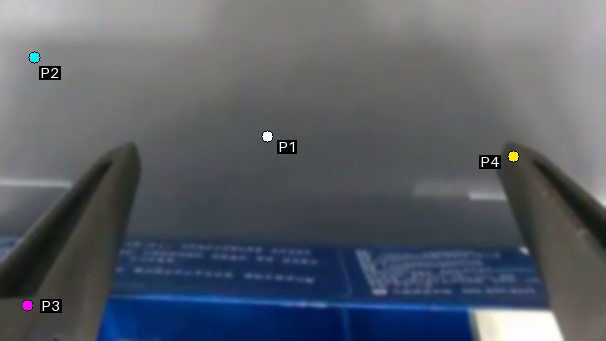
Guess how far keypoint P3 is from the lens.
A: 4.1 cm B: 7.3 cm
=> B
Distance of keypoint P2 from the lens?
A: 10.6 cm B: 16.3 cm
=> B
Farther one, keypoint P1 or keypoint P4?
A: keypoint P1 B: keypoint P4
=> A
